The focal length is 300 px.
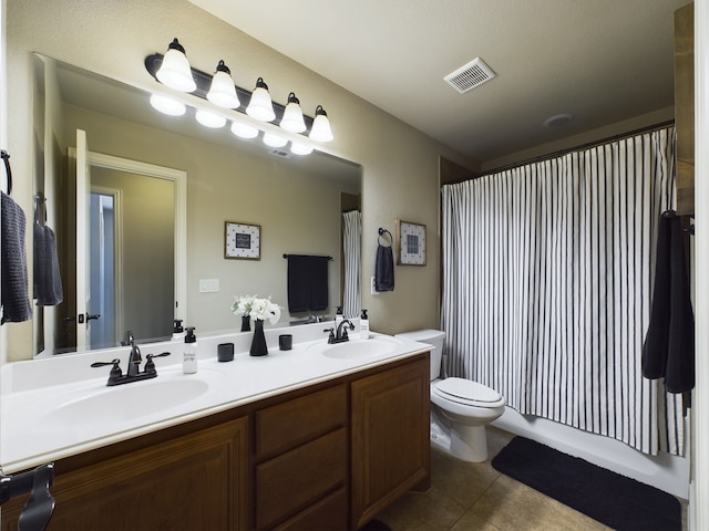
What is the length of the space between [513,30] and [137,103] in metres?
1.84

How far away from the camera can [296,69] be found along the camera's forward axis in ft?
5.77

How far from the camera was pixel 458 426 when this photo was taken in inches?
78.5

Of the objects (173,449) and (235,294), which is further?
(235,294)

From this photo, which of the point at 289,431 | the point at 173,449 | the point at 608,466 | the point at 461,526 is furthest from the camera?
the point at 608,466

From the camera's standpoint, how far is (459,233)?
261cm

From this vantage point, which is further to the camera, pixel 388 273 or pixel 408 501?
pixel 388 273

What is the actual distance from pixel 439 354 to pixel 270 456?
5.31ft

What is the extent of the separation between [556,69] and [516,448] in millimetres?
2483

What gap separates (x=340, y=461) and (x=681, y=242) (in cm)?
174

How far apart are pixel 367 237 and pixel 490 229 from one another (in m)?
1.06

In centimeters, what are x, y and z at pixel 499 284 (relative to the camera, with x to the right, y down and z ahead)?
(114, 15, 236)

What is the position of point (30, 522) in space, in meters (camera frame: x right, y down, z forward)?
(-0.48, 0.38, 0.44)

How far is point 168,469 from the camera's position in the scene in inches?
33.9

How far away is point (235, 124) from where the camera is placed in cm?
155

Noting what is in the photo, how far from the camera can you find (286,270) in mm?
1756

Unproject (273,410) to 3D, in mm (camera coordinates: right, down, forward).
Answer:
(-288, 515, 1053)

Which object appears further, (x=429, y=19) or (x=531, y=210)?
(x=531, y=210)

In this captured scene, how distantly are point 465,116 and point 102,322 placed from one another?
102 inches

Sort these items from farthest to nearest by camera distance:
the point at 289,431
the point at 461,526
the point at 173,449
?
1. the point at 461,526
2. the point at 289,431
3. the point at 173,449

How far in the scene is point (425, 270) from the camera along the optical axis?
260 centimetres

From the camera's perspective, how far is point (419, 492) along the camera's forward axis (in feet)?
5.44

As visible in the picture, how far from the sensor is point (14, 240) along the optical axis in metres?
0.68
